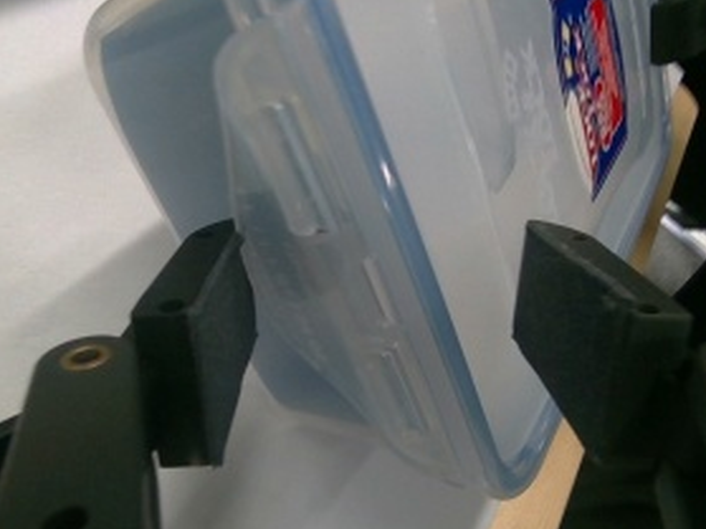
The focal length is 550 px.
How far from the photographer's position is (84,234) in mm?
156

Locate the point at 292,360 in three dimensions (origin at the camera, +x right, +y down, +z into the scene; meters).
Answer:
(-0.014, 0.023, 0.130)

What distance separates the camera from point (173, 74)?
3.80 inches

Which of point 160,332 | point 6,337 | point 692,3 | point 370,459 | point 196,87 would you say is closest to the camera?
point 160,332

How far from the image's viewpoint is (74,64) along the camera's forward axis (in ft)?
0.608

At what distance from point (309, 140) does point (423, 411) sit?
2.19 inches

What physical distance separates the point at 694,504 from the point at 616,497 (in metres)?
0.134

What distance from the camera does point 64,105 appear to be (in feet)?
0.576

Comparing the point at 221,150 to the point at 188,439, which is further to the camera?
the point at 221,150

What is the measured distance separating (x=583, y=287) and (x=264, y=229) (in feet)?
0.179

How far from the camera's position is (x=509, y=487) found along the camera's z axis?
0.416 ft

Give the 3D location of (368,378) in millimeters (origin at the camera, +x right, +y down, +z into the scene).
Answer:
(3, 22, 107)

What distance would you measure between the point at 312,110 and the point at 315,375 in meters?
0.070

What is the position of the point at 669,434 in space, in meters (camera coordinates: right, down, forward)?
(0.045, 0.024, 0.078)

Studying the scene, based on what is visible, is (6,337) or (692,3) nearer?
(6,337)

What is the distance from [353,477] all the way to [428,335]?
0.244 ft

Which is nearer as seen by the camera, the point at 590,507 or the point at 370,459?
the point at 370,459

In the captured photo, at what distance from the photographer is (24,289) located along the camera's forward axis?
141mm

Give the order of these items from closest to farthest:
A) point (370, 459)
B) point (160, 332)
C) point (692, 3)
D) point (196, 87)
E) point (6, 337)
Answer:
point (160, 332) → point (196, 87) → point (6, 337) → point (370, 459) → point (692, 3)

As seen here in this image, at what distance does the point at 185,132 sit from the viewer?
103mm

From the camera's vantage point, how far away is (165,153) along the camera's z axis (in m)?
0.109

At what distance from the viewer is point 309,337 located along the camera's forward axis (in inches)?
4.44
